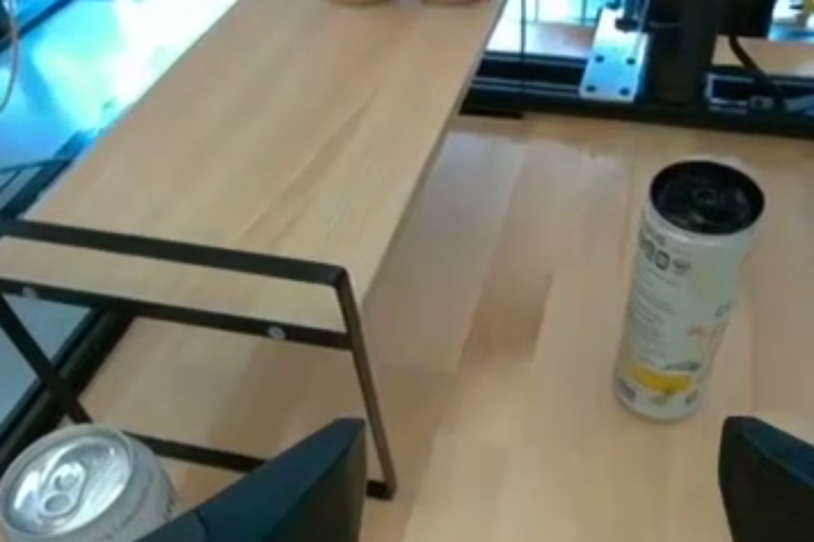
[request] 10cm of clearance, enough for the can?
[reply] Yes.
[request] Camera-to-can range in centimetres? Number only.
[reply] 36.7
